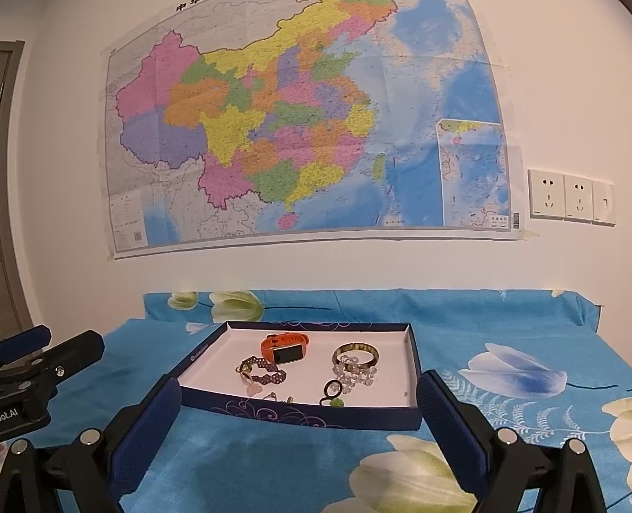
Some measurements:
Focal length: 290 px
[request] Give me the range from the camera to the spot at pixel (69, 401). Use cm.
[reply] 26.2 centimeters
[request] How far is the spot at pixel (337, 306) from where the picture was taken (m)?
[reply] 0.510 meters
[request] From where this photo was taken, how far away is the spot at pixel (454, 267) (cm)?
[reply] 47.7 centimeters
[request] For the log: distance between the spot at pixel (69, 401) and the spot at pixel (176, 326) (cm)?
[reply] 27.4 centimeters
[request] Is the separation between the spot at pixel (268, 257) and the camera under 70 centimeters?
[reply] yes
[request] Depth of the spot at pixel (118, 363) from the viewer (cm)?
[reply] 37.3 centimeters
